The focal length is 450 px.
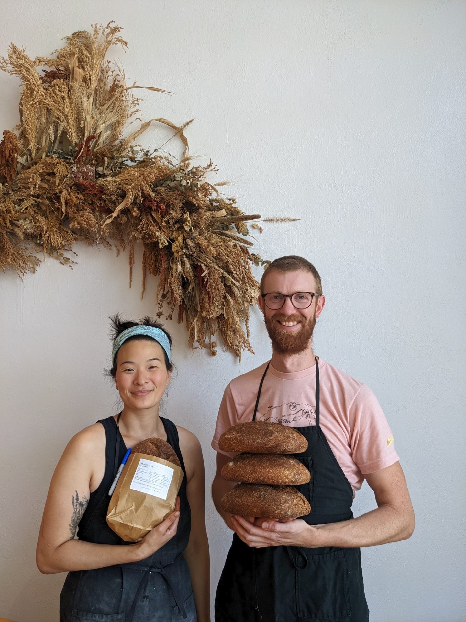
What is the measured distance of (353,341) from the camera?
2.23 meters

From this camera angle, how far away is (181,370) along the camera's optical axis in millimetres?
2256

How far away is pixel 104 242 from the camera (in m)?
2.29

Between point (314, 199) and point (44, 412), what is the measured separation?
5.62ft

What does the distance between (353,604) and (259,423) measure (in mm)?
654

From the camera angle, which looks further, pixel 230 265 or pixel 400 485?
pixel 230 265

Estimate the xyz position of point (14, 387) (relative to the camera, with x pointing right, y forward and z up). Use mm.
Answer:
(-1083, 2252, -381)

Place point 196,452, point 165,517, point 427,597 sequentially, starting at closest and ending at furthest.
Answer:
point 165,517 → point 196,452 → point 427,597

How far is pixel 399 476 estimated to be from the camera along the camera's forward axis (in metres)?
1.51

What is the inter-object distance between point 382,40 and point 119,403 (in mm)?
2242

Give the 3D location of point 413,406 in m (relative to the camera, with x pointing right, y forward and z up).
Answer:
(0.86, 2.18, -0.46)

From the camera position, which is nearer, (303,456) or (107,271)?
(303,456)

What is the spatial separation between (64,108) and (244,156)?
88 cm

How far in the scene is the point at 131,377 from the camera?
1619 mm

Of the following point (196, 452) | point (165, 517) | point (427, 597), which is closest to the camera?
point (165, 517)

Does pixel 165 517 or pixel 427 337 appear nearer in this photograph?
pixel 165 517

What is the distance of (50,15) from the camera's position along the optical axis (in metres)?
2.42

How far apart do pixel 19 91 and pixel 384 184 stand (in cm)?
194

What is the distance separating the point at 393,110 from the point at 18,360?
2260 millimetres

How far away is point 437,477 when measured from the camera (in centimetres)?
213

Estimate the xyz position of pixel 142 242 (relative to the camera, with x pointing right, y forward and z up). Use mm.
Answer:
(-435, 2184, 330)

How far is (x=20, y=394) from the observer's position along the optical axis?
2252 mm

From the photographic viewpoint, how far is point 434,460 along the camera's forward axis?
84.4 inches
